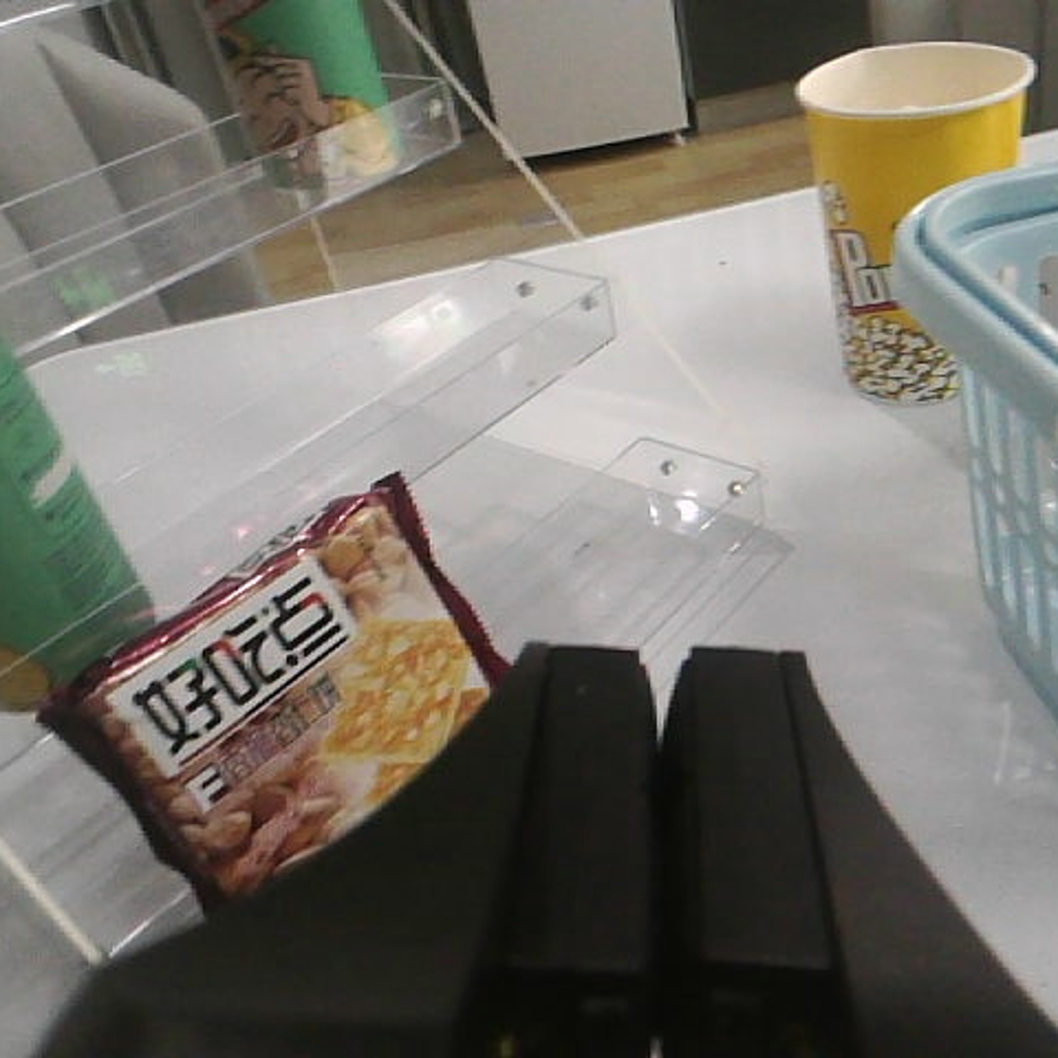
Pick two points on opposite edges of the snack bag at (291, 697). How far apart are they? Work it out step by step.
Actual size ≈ 13.3 cm
Edges: (133, 808), (452, 586)
Size in the image = √((452 − 133)² + (808 − 586)²) = 389 px
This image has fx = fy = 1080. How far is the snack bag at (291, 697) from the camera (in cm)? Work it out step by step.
Distance = focal length × actual size / size in the image = 1080 × 13.3 / 389 = 36.9 cm
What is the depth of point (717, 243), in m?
0.863
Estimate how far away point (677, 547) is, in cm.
56.0
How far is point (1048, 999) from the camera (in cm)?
34.6
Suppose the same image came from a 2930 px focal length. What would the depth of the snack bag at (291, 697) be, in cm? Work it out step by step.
Distance = focal length × actual size / size in the image = 2930 × 13.3 / 389 = 100.2 cm
